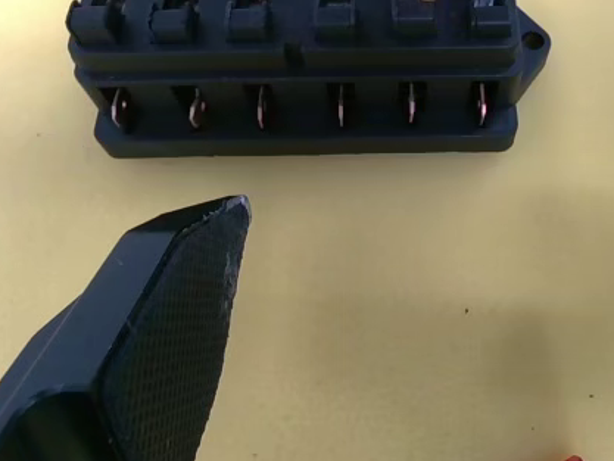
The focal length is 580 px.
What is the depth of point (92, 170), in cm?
12.5
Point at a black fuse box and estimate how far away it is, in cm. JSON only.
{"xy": [253, 37], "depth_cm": 10.6}
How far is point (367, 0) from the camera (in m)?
0.11
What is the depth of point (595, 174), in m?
0.12
